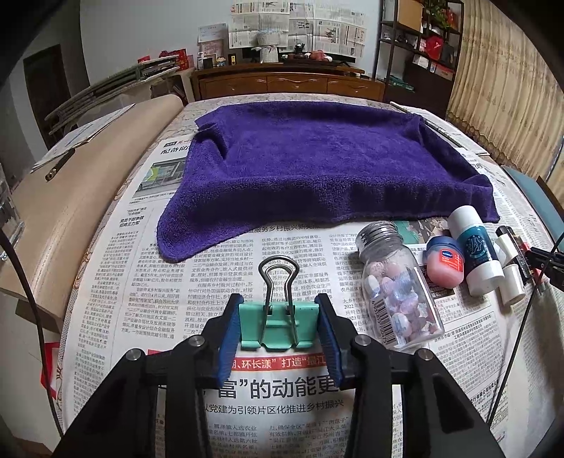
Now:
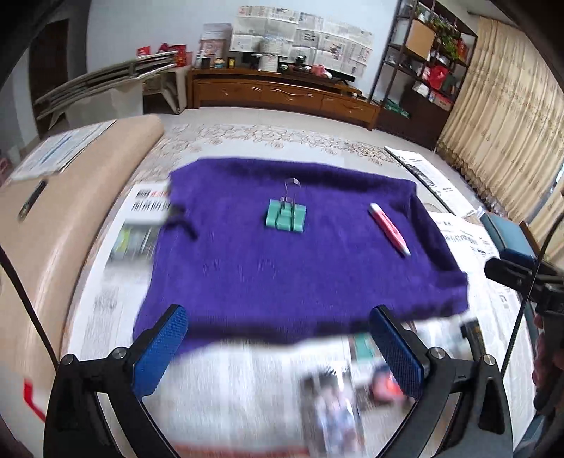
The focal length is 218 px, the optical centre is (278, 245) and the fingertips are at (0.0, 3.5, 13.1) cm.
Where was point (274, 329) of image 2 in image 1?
[310, 191]
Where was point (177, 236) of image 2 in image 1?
[208, 145]
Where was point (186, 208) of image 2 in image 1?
[216, 124]
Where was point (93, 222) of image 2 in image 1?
[125, 167]
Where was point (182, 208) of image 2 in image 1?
[210, 124]
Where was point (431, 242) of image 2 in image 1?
[446, 156]
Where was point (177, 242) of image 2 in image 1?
[208, 149]
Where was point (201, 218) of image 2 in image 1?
[228, 141]
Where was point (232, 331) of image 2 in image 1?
[267, 206]
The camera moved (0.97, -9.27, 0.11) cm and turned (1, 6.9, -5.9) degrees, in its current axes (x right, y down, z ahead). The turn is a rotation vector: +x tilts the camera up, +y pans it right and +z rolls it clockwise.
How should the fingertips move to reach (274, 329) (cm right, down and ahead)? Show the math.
In image 1: (310, 191)
Lens distortion: small
With the camera's turn undone = (310, 191) rotated by (-1, -6.9, 5.9) degrees = (289, 198)
Shift in y = 198 − 329 = -131 px
Pixels from centre = 198 − 245 = -47 px
Depth = (focal length × move down − pixels from centre × move ahead) ÷ shift = (218 × (-9.27) − (-47) × 0.11) ÷ (-131) = (-2020.86 − (-5.17)) ÷ (-131) = -2015.69 ÷ (-131) = 15.4 cm
Right of the camera ≈ -0.3 cm
Down from the camera ≈ 6.3 cm
Offset = (right, down, depth) − fingertips = (-0.3, 6.3, 15.4) − (0.0, 3.5, 13.1) = (-0.3, 2.8, 2.3) cm
Between the fingers? no
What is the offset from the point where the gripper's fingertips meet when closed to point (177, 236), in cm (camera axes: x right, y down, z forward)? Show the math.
In image 1: (208, 145)
Lens distortion: too large to triangulate
Estimated depth ≈ 17.4 cm
Right of the camera ≈ -8.7 cm
Down from the camera ≈ -0.7 cm
Offset = (right, down, depth) − fingertips = (-8.7, -0.7, 17.4) − (0.0, 3.5, 13.1) = (-8.7, -4.2, 4.3) cm
Between the fingers? no
